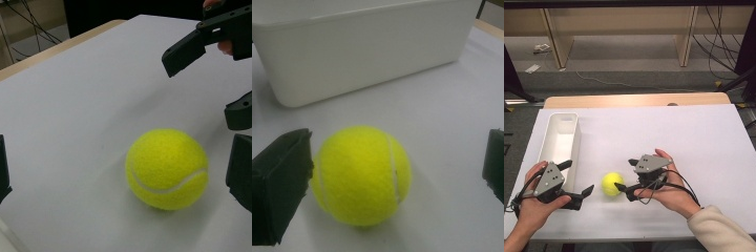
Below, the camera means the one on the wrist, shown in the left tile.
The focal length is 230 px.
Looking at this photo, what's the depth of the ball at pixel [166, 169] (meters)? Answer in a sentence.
In this image, the depth of the ball at pixel [166, 169] is roughly 0.170 meters.
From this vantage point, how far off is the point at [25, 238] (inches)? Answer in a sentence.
In this image, the depth of the point at [25, 238] is roughly 7.3 inches.
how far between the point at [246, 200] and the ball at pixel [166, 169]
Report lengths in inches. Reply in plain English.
Straight-line distance, the point at [246, 200] to the ball at pixel [166, 169]: 3.3 inches.
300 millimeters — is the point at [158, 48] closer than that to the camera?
No
